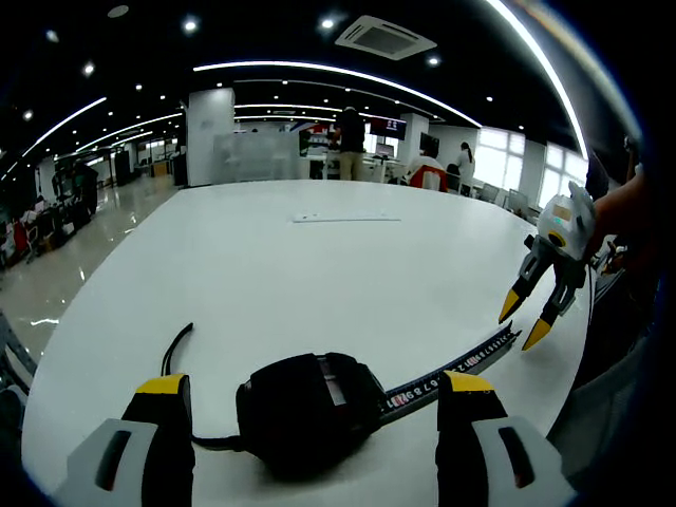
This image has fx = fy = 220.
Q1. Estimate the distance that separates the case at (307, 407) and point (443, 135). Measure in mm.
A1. About 7947 millimeters apart.

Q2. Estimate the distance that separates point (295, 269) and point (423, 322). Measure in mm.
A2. About 194 millimeters apart.

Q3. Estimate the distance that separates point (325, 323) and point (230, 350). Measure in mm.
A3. About 106 millimeters apart.

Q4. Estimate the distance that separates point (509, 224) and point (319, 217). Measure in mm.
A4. About 950 millimeters apart.

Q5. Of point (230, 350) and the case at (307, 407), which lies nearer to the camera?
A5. That would be the case at (307, 407).

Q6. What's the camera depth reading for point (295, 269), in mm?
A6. Around 332 millimeters.

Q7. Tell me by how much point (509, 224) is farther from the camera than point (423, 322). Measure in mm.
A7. Depth difference is 561 millimeters.

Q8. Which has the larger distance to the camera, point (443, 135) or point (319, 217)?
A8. That would be point (443, 135).

